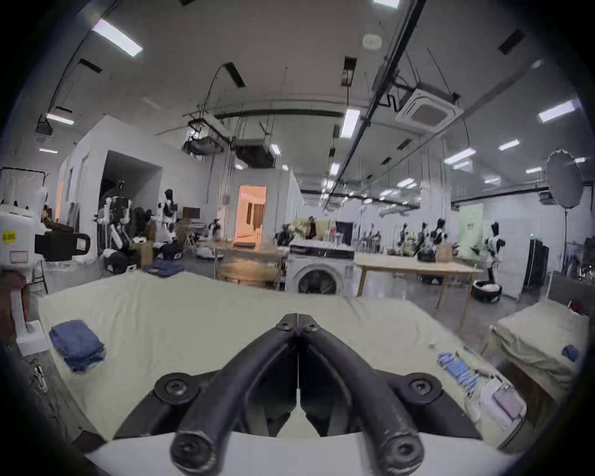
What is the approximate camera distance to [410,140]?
566.3 cm

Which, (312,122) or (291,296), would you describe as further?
(312,122)

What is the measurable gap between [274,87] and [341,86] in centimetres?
198.1

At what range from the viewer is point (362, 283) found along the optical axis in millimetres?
1516

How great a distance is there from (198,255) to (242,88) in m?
5.147

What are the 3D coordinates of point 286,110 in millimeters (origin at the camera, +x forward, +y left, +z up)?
(3476, 270, 3038)

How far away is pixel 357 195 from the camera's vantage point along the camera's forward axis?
26.987ft

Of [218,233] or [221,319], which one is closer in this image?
[221,319]

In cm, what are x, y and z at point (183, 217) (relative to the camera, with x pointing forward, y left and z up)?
(466.8, 349.9, 63.1)

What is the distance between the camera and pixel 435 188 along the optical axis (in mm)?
4997

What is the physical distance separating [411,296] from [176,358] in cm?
338.2

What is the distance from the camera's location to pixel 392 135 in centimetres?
573.8

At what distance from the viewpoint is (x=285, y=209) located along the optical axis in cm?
646.2

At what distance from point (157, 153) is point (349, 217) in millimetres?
7658

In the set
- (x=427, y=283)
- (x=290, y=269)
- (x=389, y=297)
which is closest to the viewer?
(x=290, y=269)

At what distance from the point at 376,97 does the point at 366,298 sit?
3569mm

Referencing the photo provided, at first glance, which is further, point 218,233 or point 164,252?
point 218,233

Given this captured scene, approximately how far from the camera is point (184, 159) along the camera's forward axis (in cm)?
459.3

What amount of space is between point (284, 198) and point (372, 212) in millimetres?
4153

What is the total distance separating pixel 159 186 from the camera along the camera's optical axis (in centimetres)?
381.3

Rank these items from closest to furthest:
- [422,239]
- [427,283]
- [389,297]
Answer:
[389,297], [427,283], [422,239]

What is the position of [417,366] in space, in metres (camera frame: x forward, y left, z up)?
(0.409, -0.420, -0.449)

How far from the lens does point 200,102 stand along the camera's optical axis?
13.946 ft
